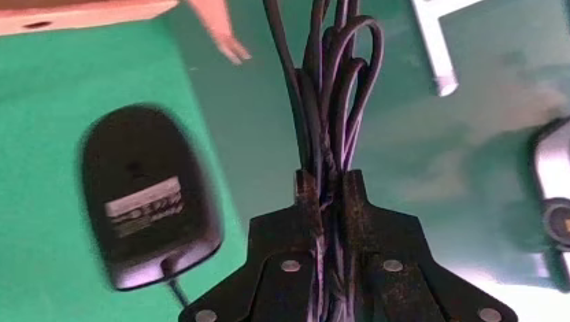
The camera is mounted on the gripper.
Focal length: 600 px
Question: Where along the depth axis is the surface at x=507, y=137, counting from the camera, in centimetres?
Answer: around 63.9 cm

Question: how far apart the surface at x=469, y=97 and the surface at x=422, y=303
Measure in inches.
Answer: around 21.4 in

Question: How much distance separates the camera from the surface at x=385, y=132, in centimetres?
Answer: around 54.0 cm

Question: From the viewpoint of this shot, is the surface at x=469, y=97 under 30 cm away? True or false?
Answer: false

